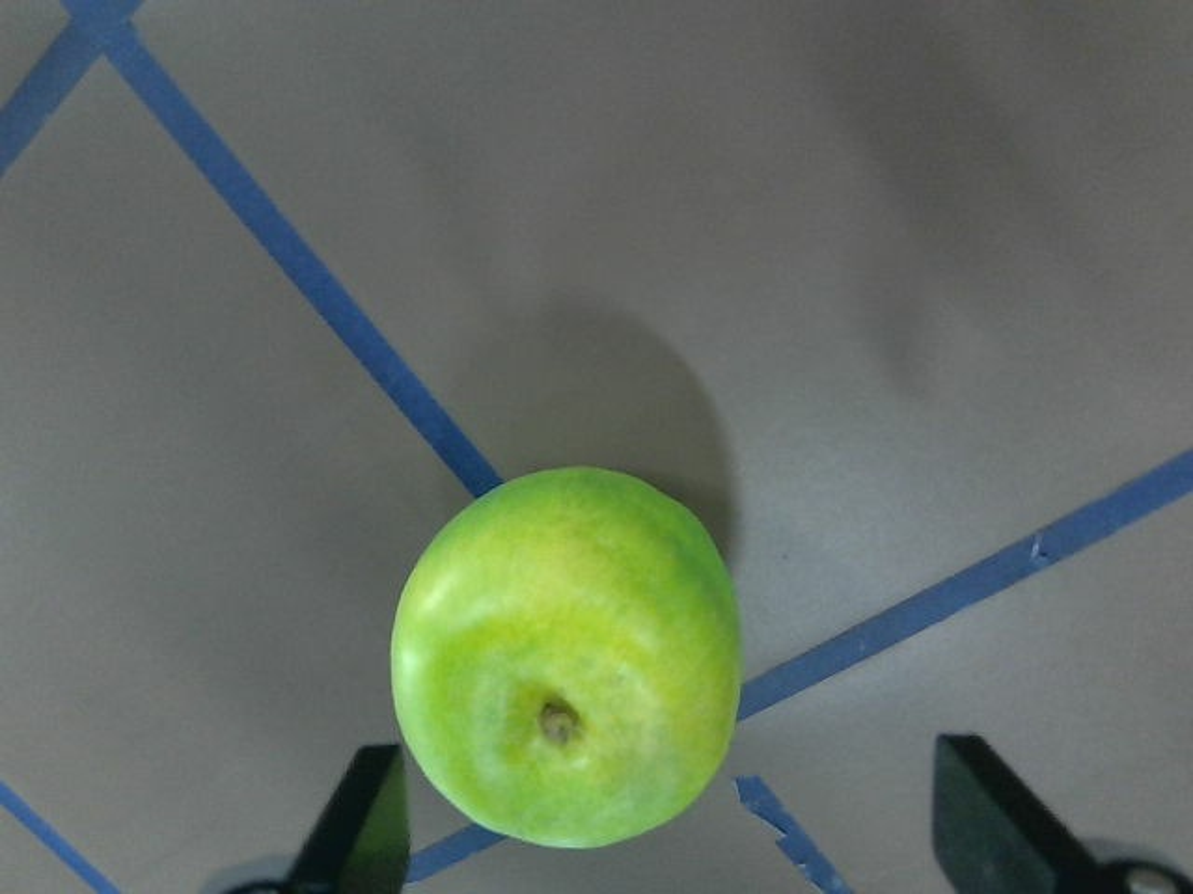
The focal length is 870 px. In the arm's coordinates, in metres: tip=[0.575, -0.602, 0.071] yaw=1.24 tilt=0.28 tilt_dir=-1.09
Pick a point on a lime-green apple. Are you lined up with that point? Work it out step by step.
Lime-green apple: pixel (565, 656)
Spot straight below the gripper: (670, 724)
Error right in the picture ~ -0.021 m
Error up in the picture ~ 0.014 m
Picture right, in the arm's axes = (cos(yaw), sin(yaw)) = (cos(1.24), sin(1.24)) = (0.325, 0.946)
Picture up, in the arm's axes = (-sin(yaw), cos(yaw)) = (-0.946, 0.325)
Move = error right * picture right + error up * picture up = -0.021 * (0.325, 0.946) + 0.014 * (-0.946, 0.325) = (-0.020, -0.015) m
Target = tip + move = (0.575, -0.602) + (-0.020, -0.015) = (0.555, -0.617) m
Length of the move = sqrt((-0.020)**2 + (-0.015)**2) = 0.025 m
Lined up (within 0.02 m)? 0.025 >= 0.02, so no
